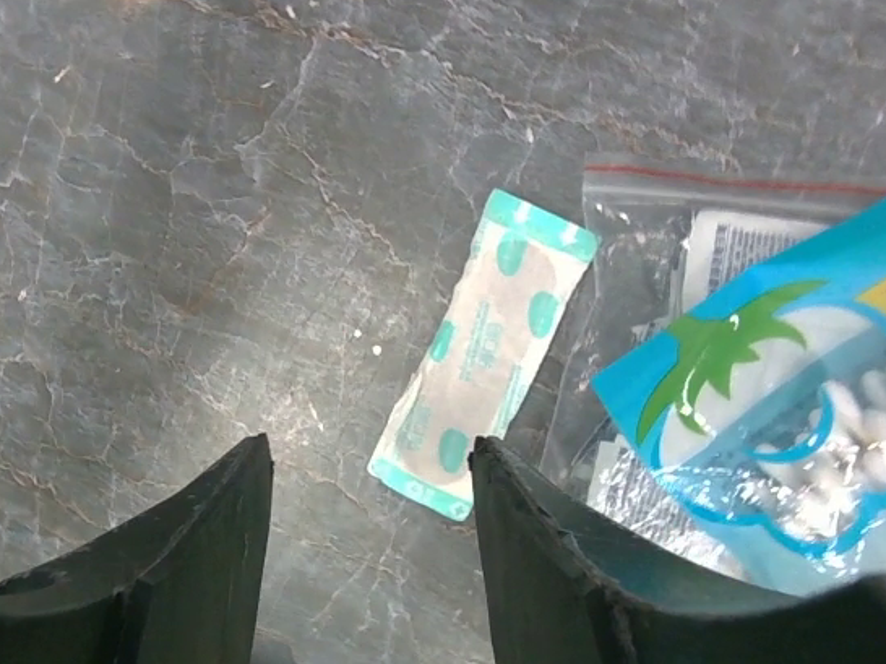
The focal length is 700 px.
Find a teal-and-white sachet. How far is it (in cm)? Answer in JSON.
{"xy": [531, 250], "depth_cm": 18.9}
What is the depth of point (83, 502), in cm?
22.9
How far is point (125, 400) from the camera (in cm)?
22.3
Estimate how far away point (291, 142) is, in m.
0.207
